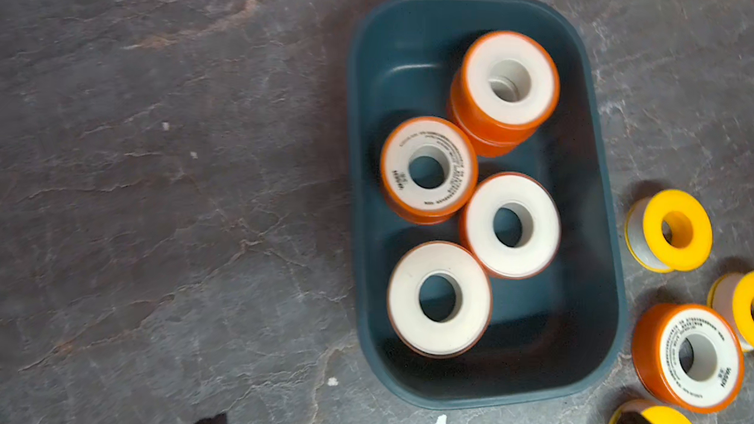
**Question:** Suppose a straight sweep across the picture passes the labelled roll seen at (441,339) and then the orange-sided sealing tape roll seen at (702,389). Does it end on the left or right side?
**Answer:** right

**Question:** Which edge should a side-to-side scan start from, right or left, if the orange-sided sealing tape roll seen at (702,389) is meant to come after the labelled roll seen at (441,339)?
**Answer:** left

